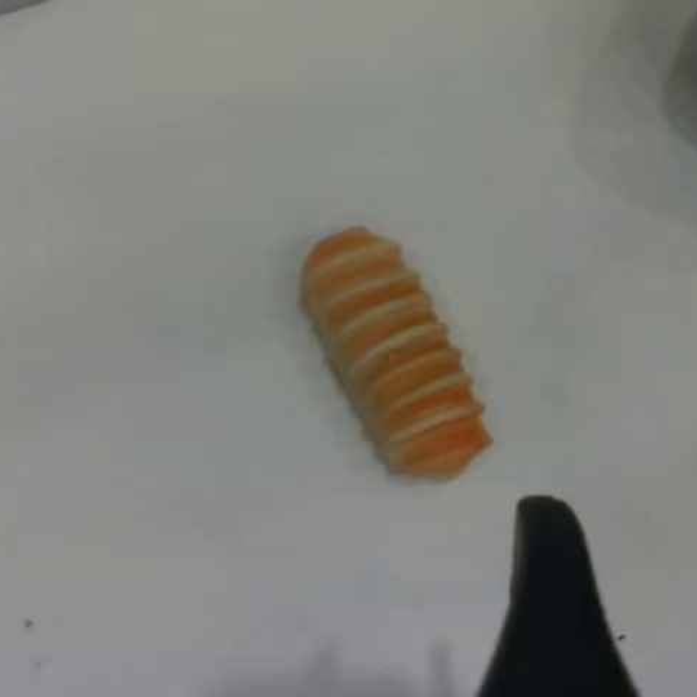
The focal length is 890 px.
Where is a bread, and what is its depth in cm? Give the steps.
Pixel: (394, 356)
Opposite edges: (329, 236), (455, 475)
Apparent size = sqrt((455 - 329)**2 + (475 - 236)**2) = 270 px
Real size ~ 14.7 cm
Depth = focal length * real size / apparent size = 890 * 14.7 / 270 = 48.5 cm
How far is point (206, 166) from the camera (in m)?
0.538
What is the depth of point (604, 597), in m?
0.465
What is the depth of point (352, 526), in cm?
47.1
